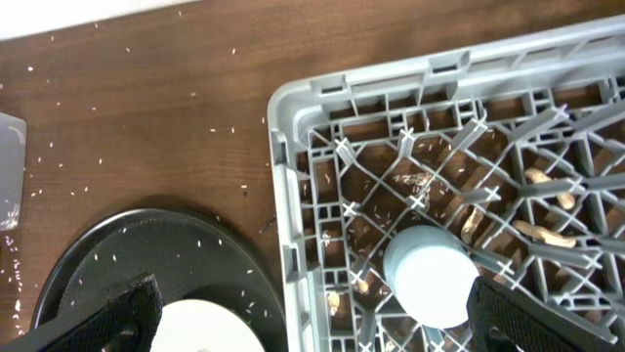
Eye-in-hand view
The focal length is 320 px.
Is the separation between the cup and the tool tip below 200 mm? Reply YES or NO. YES
